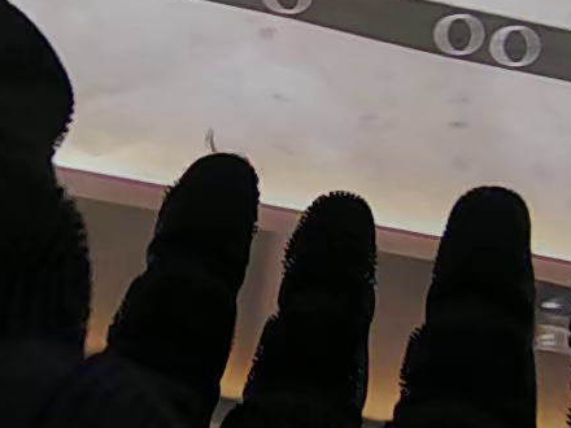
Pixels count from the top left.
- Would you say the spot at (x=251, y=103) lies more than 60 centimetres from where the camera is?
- No
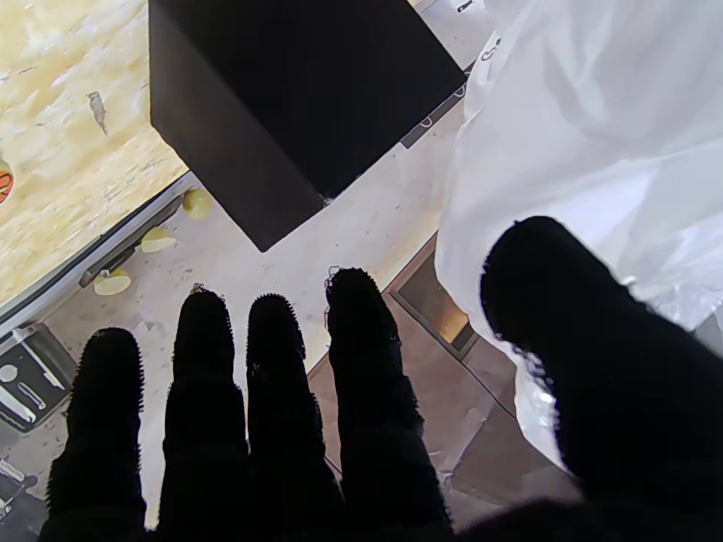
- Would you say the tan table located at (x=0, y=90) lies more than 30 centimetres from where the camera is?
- No
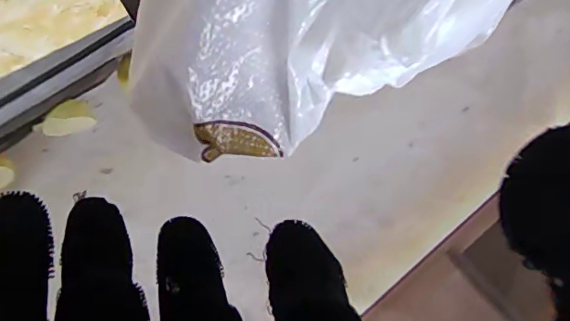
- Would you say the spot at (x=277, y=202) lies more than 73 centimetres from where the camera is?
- No
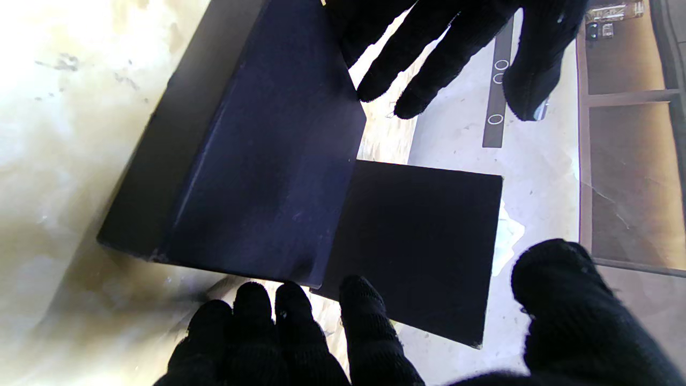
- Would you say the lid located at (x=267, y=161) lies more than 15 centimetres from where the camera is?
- No
